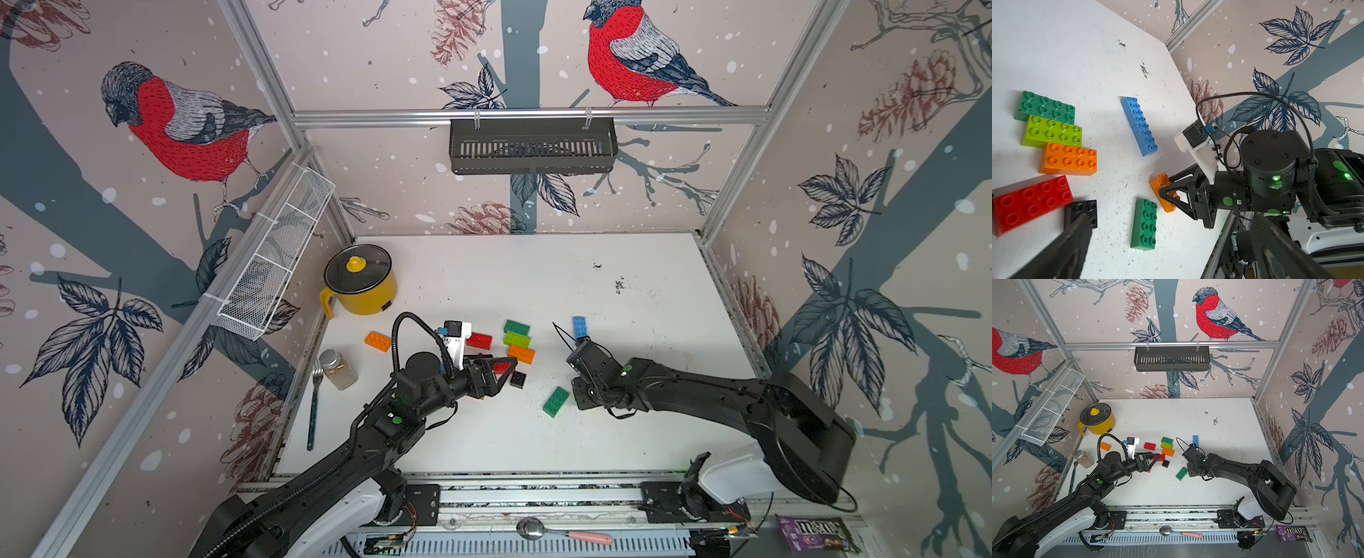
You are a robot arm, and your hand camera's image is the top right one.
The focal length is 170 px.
Q: How far are you from the red brick located at column 1031, row 203? Measure from the fingertips. Use centimetres. Return JSON.
A: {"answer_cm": 16.2}
